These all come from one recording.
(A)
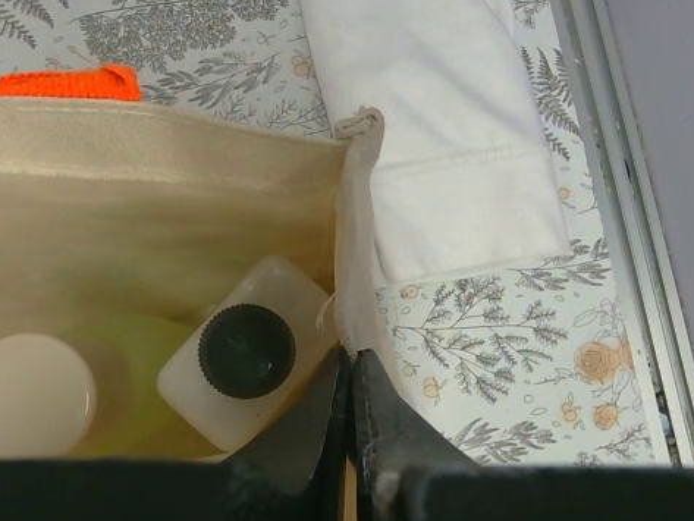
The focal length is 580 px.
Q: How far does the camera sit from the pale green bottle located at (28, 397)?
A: around 20.2 centimeters
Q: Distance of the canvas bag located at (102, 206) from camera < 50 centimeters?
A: yep
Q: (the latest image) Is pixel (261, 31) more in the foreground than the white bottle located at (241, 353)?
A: nope
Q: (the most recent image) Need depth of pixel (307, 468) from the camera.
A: around 7.3 centimeters
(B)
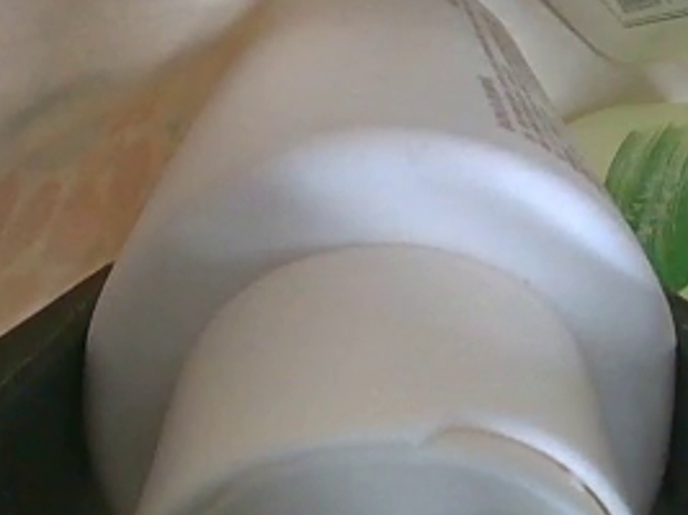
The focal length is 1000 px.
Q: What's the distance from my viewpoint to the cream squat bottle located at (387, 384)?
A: around 8.0 centimeters
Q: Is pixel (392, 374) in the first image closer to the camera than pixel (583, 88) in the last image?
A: nope
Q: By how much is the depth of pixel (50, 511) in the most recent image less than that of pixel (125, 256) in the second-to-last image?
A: 14.6 centimeters
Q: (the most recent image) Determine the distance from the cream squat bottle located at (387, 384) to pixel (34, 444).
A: around 4.6 centimeters
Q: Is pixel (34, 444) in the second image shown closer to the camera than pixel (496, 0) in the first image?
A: yep
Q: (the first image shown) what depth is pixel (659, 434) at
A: around 40.8 centimeters
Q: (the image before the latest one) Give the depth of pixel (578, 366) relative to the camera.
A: around 40.2 centimeters
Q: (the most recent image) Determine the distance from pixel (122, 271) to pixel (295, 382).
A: around 3.2 centimeters
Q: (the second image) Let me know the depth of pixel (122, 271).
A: around 10.6 centimeters
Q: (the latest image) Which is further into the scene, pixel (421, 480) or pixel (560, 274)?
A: pixel (560, 274)
